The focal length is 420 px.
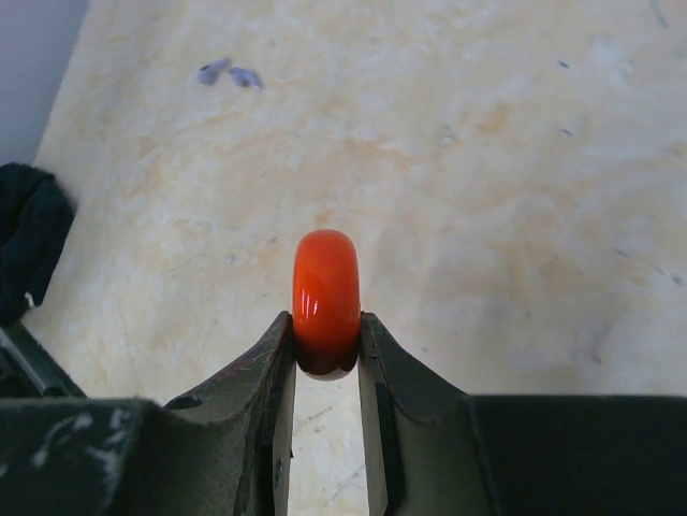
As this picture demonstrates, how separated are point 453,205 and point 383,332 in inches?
4.50

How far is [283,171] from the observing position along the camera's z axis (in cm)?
29.2

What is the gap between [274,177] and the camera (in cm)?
29.7

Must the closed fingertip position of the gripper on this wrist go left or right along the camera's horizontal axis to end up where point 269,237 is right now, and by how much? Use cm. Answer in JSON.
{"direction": "left", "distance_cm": 4.6}

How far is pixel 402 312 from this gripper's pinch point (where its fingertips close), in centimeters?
7.6

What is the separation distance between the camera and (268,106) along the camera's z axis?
31.8cm

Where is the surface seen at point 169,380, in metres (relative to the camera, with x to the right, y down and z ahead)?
(-0.133, 0.090, 0.319)

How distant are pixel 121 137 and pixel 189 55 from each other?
124mm

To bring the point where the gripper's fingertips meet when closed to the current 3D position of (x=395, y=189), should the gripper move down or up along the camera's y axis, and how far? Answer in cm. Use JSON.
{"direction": "up", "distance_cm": 6.0}

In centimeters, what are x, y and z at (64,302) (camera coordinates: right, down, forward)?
(-30.4, 4.5, 45.5)

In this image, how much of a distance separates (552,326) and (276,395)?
132 millimetres

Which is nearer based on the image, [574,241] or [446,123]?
[574,241]

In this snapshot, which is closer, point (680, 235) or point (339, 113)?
point (680, 235)

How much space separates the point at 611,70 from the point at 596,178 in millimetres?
50

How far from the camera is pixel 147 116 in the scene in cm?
43.4

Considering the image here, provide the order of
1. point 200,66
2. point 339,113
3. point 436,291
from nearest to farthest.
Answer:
1. point 436,291
2. point 339,113
3. point 200,66

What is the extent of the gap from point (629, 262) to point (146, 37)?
530 millimetres

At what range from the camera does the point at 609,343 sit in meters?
0.16

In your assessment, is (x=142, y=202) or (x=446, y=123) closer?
(x=446, y=123)

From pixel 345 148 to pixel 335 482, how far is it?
0.19m

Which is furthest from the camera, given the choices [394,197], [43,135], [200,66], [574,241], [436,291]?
[43,135]

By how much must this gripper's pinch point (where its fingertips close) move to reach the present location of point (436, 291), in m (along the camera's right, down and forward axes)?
(0.050, -0.005, 0.060)

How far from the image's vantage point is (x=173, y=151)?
38.7cm

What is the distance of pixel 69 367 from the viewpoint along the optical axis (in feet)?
1.38

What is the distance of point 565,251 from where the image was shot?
178 millimetres

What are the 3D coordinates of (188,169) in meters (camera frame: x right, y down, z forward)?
(-0.135, -0.080, 0.365)

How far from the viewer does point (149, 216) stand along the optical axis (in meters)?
0.39
